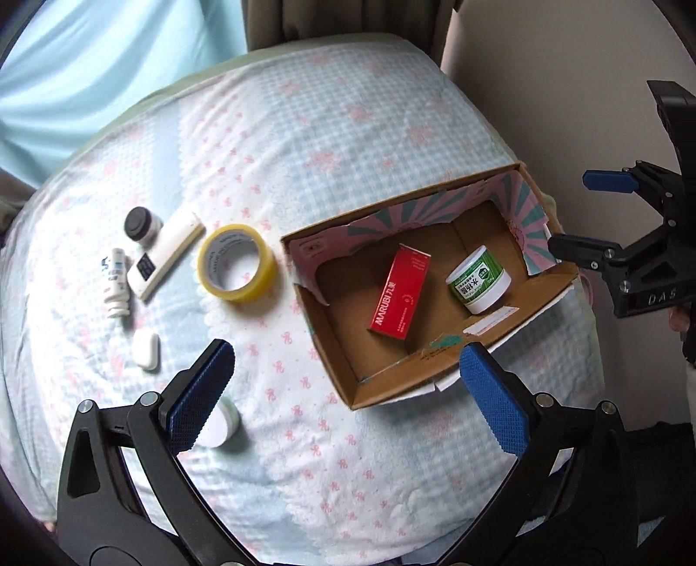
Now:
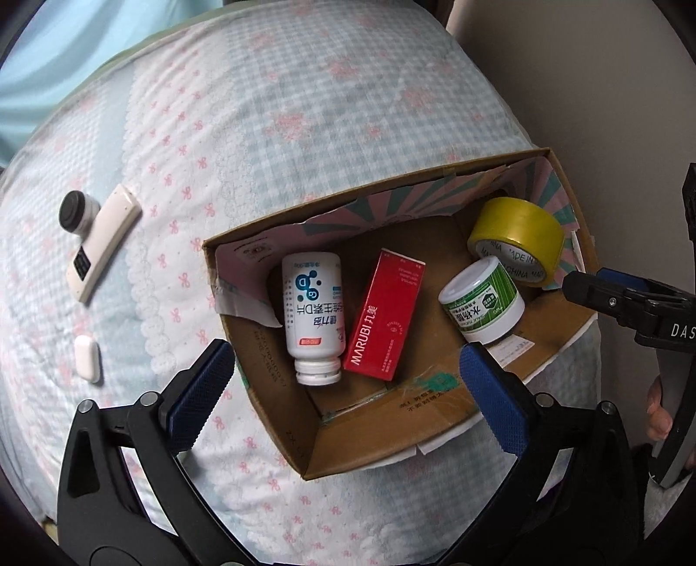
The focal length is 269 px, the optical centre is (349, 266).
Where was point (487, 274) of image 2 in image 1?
[479, 254]
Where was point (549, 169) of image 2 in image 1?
[521, 179]
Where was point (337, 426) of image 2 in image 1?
[372, 381]
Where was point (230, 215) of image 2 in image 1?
[283, 229]
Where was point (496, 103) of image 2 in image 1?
[484, 131]
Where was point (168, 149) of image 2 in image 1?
[224, 177]
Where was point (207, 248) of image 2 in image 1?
[284, 241]
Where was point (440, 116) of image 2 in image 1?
[437, 148]
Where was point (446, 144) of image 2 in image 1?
[443, 169]
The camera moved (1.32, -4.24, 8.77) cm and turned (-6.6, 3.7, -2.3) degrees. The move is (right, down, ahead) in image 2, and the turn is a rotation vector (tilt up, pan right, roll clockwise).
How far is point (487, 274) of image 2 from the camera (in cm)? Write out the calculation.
Match in image 1: (479, 254)
Lens distortion: too large to triangulate
Depth ≈ 20.1 cm
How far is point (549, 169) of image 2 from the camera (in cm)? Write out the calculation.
Match in image 1: (521, 179)
Lens distortion: too large to triangulate
Depth ≈ 20.0 cm
